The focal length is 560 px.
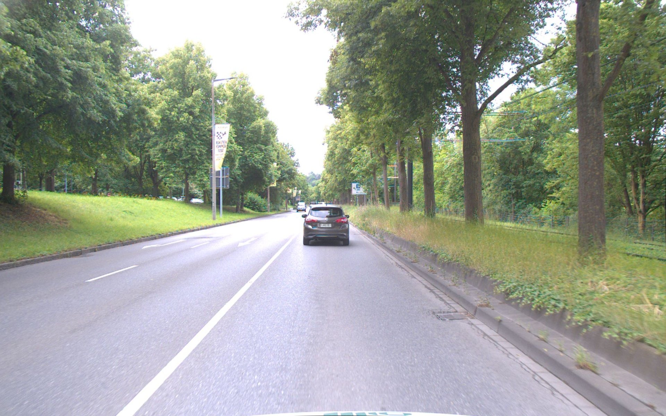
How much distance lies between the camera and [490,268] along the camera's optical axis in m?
9.23

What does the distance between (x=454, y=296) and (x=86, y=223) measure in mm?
22924

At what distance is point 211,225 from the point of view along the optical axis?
129 feet

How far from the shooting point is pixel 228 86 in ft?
233

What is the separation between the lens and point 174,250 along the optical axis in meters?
19.4

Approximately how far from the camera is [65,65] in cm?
1799

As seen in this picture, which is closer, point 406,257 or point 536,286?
point 536,286

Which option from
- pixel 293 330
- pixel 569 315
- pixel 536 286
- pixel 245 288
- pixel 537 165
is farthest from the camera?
pixel 537 165

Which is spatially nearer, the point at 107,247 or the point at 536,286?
the point at 536,286

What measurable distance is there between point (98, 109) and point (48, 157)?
340 centimetres

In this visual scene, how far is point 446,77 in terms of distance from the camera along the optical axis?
1862 centimetres

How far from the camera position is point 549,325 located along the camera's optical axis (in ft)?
21.2

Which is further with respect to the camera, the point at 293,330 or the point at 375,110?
the point at 375,110

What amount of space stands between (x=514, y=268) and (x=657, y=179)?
27.2m

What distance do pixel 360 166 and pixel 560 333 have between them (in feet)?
149

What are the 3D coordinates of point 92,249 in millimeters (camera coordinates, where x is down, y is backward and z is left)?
(1471, -19276, 8470)

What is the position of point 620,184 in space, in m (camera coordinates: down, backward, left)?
(-1.19, -34.49, -17.33)

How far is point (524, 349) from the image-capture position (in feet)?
19.9

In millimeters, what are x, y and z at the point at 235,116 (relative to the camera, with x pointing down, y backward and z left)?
(-10431, -69258, 12788)

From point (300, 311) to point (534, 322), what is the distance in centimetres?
325

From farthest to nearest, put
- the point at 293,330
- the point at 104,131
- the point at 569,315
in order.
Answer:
the point at 104,131
the point at 293,330
the point at 569,315

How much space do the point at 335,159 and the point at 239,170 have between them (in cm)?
1219

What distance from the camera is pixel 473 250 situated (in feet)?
35.6
